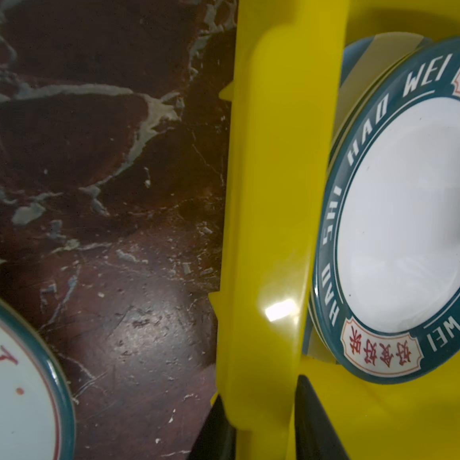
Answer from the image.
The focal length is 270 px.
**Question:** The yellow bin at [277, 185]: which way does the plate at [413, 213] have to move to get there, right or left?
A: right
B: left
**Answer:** B

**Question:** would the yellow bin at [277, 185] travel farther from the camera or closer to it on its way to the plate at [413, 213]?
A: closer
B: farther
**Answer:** B

